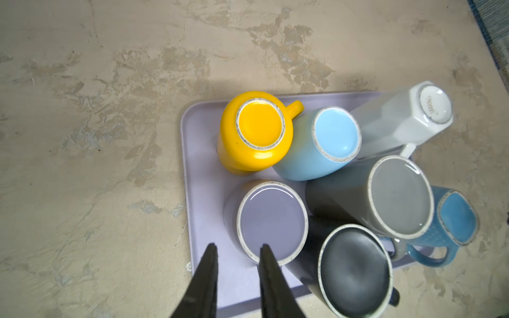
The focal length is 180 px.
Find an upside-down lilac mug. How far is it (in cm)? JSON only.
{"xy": [272, 220], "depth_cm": 17.5}
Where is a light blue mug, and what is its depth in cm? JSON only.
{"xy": [317, 143], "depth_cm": 18.0}
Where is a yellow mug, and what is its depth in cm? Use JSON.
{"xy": [256, 132], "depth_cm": 17.7}
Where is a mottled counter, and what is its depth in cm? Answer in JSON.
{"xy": [82, 138], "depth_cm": 24.2}
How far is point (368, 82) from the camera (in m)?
0.35
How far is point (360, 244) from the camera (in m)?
0.17
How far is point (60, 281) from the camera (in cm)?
20.7
